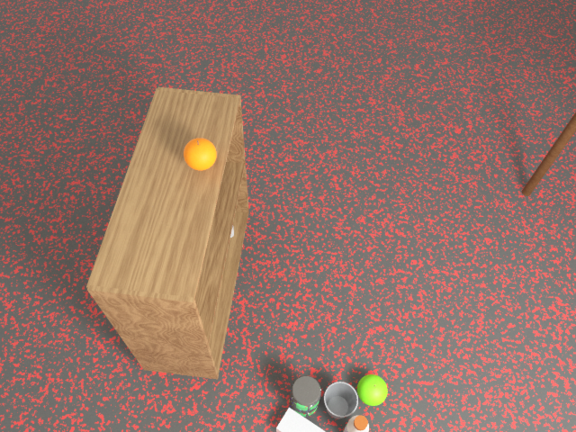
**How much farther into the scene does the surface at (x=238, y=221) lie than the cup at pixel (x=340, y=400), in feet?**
1 foot more distance.

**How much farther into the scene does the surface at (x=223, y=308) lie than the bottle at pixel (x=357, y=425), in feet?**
1 foot more distance.

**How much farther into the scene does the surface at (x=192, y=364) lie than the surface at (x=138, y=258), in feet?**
1 foot more distance.

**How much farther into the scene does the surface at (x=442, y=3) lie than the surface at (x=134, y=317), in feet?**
4 feet more distance.

